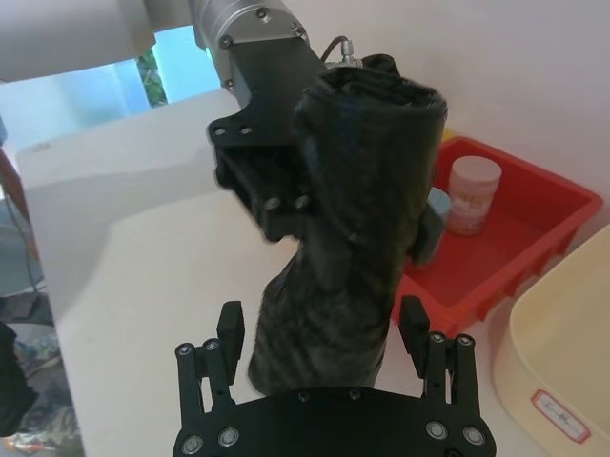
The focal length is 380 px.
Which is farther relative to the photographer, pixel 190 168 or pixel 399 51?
pixel 190 168

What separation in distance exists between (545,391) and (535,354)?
0.367 feet

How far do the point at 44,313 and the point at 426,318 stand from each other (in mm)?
1540

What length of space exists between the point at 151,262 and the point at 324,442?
391mm

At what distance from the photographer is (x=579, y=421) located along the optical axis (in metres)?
0.216

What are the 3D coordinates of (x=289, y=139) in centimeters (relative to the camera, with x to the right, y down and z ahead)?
(-0.7, -3.4, 14.3)

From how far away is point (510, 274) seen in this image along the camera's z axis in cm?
30.3

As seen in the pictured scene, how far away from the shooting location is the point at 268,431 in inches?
4.04

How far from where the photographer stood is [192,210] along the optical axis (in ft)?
1.657

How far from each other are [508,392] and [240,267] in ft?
0.922

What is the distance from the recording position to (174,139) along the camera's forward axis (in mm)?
653

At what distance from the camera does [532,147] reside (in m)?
0.424

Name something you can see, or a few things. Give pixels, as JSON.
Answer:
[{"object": "window", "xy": [176, 63]}]

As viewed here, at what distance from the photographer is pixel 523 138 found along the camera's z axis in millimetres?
428

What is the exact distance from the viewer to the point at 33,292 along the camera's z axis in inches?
54.25

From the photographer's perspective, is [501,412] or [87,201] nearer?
[501,412]

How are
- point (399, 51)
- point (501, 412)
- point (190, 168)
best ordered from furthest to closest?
1. point (190, 168)
2. point (399, 51)
3. point (501, 412)

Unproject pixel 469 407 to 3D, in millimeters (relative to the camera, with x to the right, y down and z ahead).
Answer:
(54, 60, 123)
